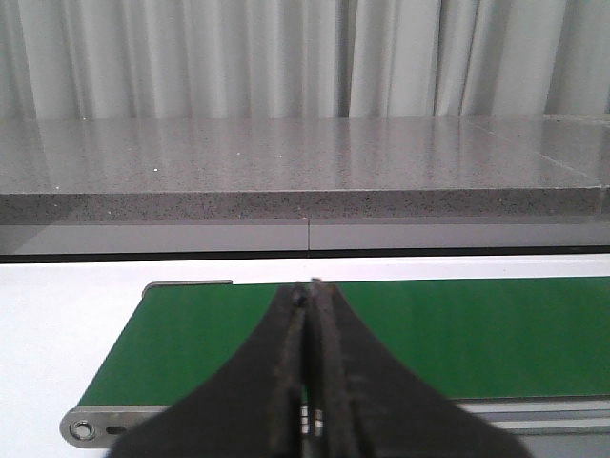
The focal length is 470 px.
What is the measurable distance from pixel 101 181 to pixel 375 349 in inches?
25.65

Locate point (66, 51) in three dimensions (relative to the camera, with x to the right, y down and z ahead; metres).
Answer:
(-0.552, -0.364, 1.091)

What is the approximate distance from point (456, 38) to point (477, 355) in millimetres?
905

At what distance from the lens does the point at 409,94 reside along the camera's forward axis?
1110 millimetres

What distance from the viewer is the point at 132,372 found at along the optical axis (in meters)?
0.319

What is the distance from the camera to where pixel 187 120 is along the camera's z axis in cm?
114.3

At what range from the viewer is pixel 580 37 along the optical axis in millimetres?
1132

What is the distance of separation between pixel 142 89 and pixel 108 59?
94 millimetres

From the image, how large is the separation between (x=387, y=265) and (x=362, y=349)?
1.757ft

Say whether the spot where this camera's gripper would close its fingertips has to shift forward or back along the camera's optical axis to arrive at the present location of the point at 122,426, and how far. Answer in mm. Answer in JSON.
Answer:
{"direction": "forward", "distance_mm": 170}

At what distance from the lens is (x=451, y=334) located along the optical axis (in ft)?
1.173

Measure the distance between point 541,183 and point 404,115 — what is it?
1.796 feet

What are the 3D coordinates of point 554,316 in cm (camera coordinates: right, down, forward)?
(20.0, 8.6, 38.0)

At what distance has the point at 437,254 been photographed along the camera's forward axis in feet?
2.148

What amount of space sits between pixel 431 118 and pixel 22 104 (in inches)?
38.32

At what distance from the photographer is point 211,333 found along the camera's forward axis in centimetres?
35.9

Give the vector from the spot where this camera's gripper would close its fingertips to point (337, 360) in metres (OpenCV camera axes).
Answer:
(0.006, -0.008, -0.040)

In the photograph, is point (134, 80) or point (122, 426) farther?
point (134, 80)

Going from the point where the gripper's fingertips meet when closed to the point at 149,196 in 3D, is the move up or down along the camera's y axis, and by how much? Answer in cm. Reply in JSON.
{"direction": "up", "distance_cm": 5.1}

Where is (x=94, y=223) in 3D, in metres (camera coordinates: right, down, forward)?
(-0.282, 0.019, 0.631)

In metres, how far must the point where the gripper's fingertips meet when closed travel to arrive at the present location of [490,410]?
0.229

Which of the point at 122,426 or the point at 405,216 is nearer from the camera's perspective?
the point at 122,426

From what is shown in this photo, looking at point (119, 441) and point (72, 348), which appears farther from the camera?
point (72, 348)

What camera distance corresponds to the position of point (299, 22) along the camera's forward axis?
107.1 cm

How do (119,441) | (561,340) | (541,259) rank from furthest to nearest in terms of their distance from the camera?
(541,259), (561,340), (119,441)

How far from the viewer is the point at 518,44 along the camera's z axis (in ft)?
3.638

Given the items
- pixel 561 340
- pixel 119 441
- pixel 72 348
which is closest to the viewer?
pixel 119 441
